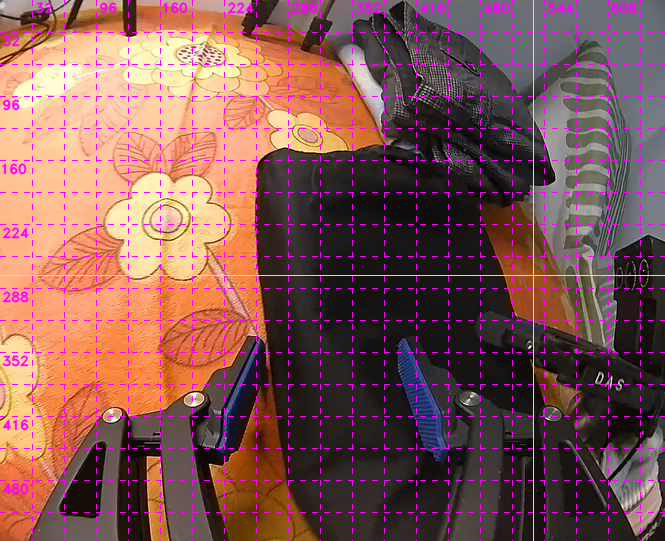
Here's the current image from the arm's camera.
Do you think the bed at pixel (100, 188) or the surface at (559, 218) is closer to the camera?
The bed at pixel (100, 188)
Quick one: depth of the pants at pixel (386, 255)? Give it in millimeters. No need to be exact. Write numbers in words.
One hundred forty-six millimetres
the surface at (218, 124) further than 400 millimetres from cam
No
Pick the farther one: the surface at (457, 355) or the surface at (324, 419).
The surface at (457, 355)
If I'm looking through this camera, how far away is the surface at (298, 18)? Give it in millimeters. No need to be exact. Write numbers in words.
Two hundred ninety-six millimetres
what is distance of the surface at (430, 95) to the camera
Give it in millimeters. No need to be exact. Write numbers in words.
One hundred eighty-nine millimetres
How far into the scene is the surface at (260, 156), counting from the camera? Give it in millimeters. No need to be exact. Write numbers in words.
One hundred seventy-two millimetres
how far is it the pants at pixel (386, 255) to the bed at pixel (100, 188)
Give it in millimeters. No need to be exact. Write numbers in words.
One hundred fifty-five millimetres
